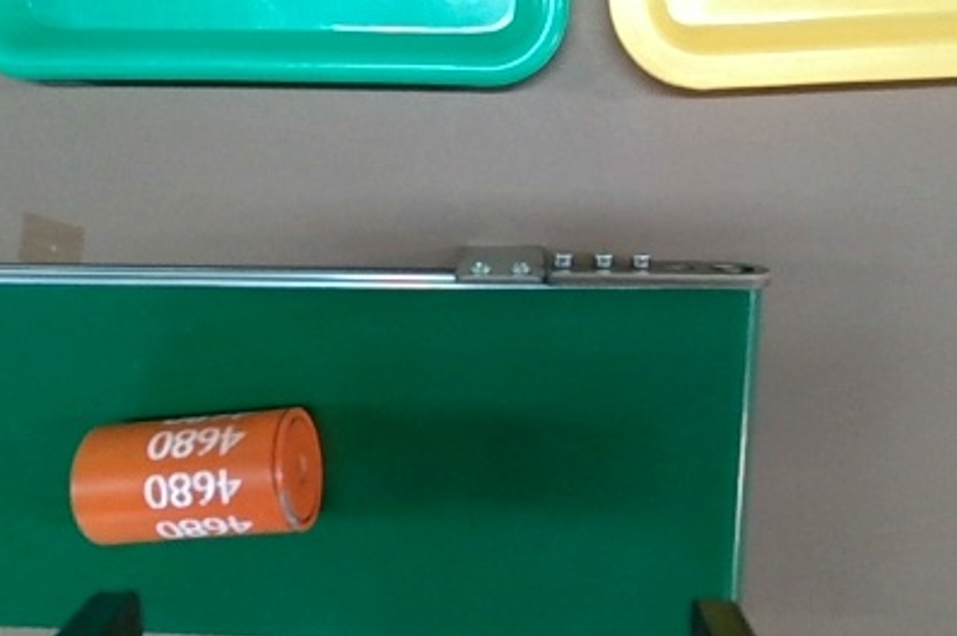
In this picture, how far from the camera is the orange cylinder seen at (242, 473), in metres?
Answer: About 0.328 metres.
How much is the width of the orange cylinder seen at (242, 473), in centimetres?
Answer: About 4.3 centimetres.
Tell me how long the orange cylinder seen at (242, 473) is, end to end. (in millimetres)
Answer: About 91 millimetres.
